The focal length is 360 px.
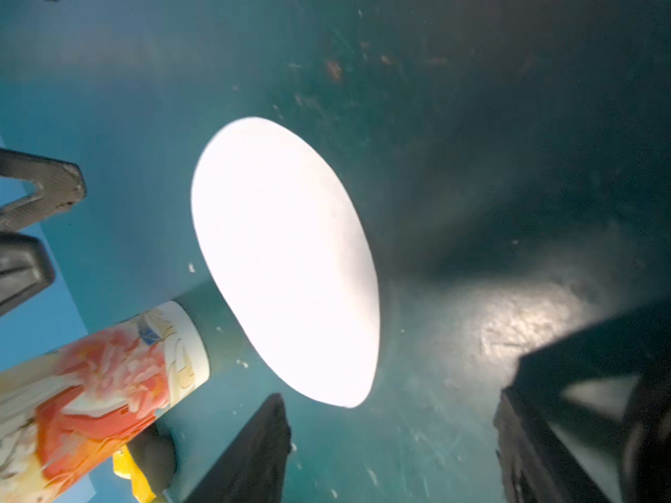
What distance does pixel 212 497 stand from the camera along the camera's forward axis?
2.92 inches

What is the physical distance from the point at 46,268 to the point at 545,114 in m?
0.193

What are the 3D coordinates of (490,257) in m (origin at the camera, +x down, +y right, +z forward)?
(0.001, 0.040, 0.086)

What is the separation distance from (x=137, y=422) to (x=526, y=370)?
233 mm

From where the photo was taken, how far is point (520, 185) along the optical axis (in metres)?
0.076

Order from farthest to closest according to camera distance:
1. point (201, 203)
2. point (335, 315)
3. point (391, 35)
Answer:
point (201, 203) > point (335, 315) > point (391, 35)

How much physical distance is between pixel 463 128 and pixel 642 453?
0.256 feet

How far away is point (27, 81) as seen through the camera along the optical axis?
0.380 meters

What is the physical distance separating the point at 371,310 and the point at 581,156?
0.079 m

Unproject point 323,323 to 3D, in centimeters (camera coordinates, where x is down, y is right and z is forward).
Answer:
(2.6, -0.4, 14.6)

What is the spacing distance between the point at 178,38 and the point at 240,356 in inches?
6.19

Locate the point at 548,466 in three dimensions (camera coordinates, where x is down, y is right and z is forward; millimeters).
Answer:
(41, 44, 71)

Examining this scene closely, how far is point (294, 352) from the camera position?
17.0 cm

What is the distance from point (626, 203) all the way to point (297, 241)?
0.106 meters

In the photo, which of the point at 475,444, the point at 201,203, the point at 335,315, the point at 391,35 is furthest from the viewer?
the point at 201,203

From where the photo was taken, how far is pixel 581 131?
6.4cm

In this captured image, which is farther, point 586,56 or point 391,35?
point 391,35

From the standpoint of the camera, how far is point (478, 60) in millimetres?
74

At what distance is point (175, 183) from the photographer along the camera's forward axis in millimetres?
208

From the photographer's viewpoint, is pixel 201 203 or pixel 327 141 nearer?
pixel 327 141

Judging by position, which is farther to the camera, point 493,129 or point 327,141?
point 327,141

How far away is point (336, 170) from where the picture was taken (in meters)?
0.116

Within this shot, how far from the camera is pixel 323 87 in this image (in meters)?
0.109
